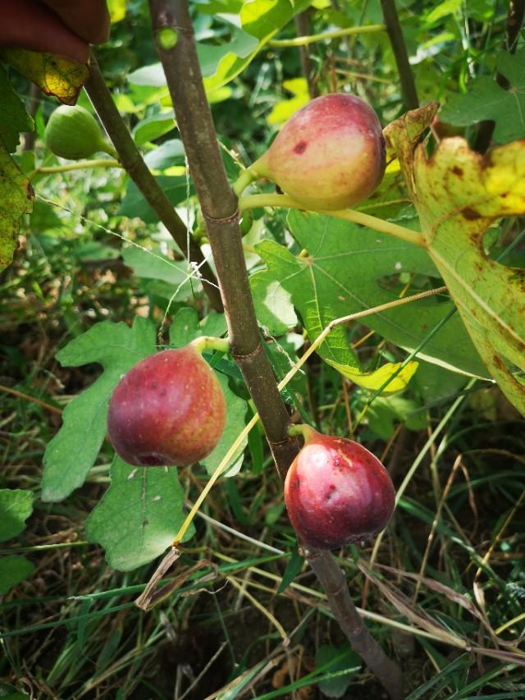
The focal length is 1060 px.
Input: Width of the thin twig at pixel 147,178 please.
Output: Somewhere near 9 millimetres.
